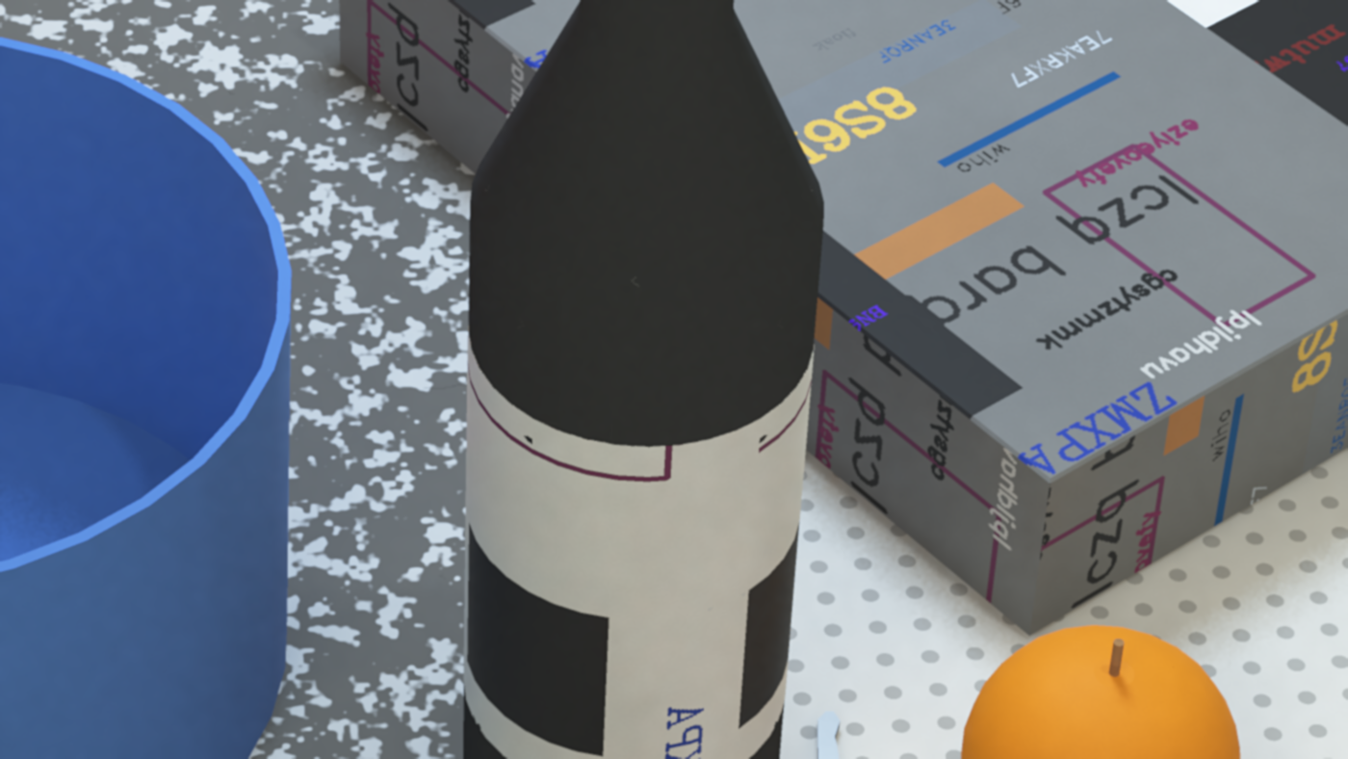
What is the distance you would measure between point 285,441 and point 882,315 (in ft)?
0.552

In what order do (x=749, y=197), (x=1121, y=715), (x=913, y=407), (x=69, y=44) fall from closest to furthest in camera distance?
(x=749, y=197) < (x=1121, y=715) < (x=913, y=407) < (x=69, y=44)

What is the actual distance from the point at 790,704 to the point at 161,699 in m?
0.167

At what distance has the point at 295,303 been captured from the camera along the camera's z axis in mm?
1201

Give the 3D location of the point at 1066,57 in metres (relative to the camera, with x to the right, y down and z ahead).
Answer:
(0.107, -0.088, 1.207)

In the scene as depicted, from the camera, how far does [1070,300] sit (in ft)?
3.714

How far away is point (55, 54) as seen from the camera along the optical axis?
1.092 m

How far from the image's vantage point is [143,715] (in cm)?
101.8

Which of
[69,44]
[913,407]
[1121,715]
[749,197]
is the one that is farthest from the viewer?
[69,44]

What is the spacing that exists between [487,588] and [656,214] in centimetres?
12.4

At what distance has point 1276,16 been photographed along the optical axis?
4.017 ft

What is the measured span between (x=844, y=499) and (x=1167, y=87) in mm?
149

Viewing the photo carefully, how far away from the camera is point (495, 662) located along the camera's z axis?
3.312 ft

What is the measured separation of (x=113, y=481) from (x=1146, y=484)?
0.868 ft

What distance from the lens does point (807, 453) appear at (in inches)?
45.93

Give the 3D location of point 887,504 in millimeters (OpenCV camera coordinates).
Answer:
(55, 32, 1145)

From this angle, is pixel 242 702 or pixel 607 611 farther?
pixel 242 702

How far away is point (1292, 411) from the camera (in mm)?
1143

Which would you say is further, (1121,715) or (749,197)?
(1121,715)

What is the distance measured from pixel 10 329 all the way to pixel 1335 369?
0.344 metres

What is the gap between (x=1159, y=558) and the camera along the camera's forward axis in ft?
3.739

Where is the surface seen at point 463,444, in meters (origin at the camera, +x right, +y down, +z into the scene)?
(-0.055, 0.017, 1.163)

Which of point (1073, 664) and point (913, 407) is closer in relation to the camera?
point (1073, 664)
